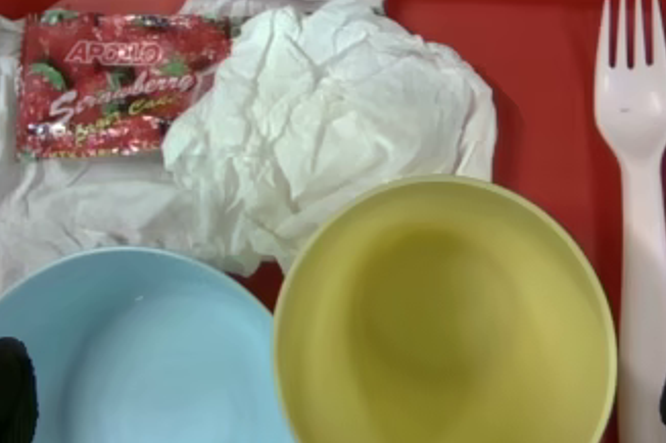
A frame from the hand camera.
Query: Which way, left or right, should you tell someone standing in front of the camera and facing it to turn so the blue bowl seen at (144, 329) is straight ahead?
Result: Right
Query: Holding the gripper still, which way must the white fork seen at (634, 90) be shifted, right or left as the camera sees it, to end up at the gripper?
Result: Left
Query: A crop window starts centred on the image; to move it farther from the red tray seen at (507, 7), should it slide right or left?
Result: Left
